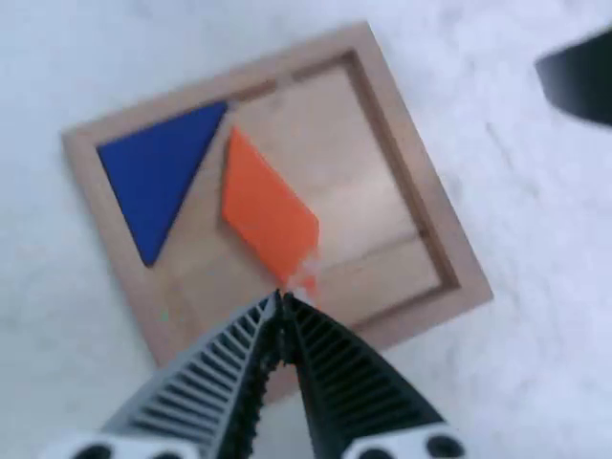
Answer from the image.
The distance from the square wooden tray seen at (432, 205) to the large blue triangle seen at (158, 172) is 9 centimeters.
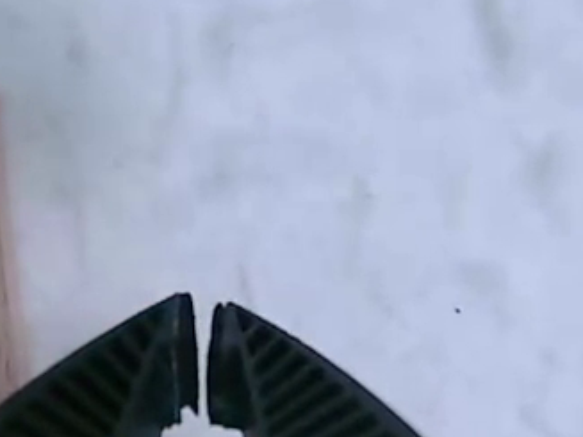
The distance from pixel (510, 13) to pixel (66, 202) is 10 centimeters.
